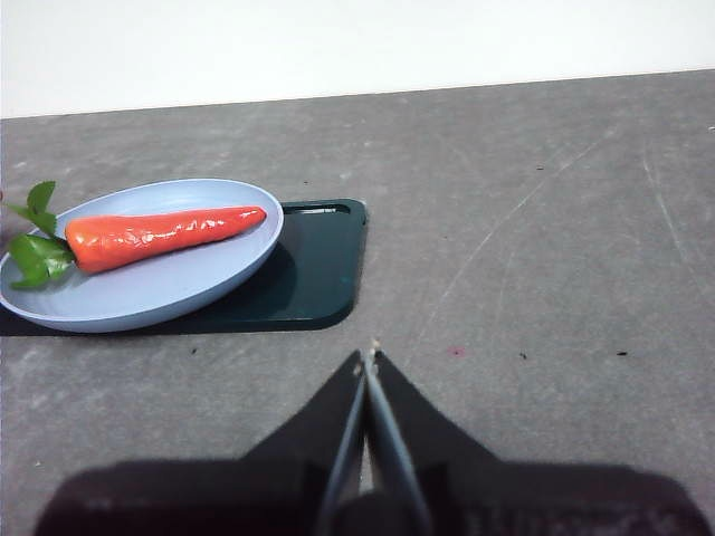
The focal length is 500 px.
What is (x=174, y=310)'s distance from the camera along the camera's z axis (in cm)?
31.6

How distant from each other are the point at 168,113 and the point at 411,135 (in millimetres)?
393

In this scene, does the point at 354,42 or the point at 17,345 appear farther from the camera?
the point at 354,42

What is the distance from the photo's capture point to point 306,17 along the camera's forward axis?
701 millimetres

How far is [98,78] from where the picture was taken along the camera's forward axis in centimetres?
76.9

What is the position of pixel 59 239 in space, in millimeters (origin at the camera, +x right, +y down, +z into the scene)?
(-219, -19, 361)

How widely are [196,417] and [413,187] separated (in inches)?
11.58

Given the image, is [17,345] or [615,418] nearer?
[615,418]

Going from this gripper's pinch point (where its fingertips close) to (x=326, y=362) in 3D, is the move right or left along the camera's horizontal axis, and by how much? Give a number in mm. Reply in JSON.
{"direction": "left", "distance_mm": 25}

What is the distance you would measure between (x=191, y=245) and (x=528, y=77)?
554mm

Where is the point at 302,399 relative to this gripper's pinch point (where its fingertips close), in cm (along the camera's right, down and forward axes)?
(-3.6, 4.3, 15.3)

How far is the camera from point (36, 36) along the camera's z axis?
739 millimetres

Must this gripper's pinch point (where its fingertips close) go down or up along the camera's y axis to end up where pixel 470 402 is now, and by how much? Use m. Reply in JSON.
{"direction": "down", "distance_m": 0.042}

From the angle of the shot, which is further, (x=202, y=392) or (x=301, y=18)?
(x=301, y=18)

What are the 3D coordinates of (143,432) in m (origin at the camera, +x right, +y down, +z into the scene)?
(-0.118, 0.088, 0.267)

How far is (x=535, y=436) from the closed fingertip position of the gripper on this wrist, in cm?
15.5

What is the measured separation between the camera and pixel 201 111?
74.5 cm

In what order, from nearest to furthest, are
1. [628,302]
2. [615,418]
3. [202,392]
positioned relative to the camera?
[615,418], [202,392], [628,302]

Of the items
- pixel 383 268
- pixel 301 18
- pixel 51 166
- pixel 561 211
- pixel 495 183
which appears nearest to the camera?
pixel 383 268

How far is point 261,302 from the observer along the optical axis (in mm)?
344

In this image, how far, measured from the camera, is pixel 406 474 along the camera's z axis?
0.263 ft

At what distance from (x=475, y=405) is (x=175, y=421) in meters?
0.159

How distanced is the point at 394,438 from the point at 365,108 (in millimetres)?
652

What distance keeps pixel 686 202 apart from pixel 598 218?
0.075 meters

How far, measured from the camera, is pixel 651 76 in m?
0.691

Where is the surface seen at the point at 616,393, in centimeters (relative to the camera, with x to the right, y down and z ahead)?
(12.8, 6.5, 26.0)

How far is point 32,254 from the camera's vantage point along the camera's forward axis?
353 millimetres
